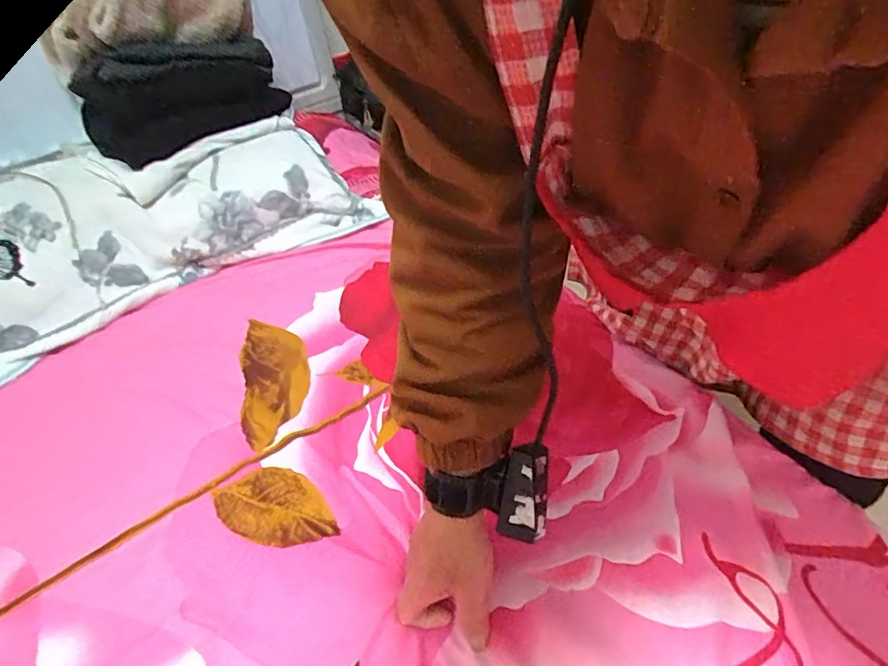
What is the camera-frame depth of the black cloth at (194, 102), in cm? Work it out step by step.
Edge pixels: (83, 126), (270, 54)
Real span parallel to the image plane ≈ 30.0 cm
Apparent span = sqrt((270 - 83)^2 + (126 - 54)^2) = 200 px
Focal length ≈ 530 px
Depth = focal length * real span / apparent span = 530 * 30.0 / 200 = 79.5 cm
